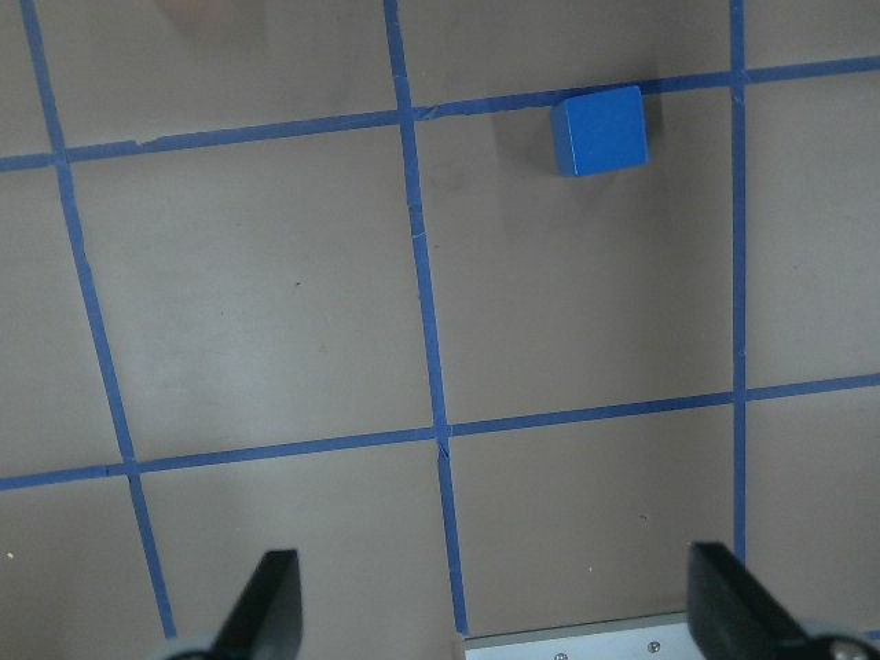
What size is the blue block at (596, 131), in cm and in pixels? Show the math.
Physical size: about 5.9 cm
Endpoints: (555, 139), (644, 124)
Size in the image = sqrt((644 - 555)^2 + (139 - 124)^2) = 90 px
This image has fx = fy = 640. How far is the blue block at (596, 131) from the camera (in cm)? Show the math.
Depth = focal length * physical size / size in the image = 640 * 5.9 / 90 = 42.0 cm
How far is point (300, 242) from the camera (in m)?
0.469
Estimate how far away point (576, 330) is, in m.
0.491
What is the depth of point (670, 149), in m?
0.462
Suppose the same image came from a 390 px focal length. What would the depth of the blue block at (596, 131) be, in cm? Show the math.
Depth = focal length * physical size / size in the image = 390 * 5.9 / 90 = 25.6 cm
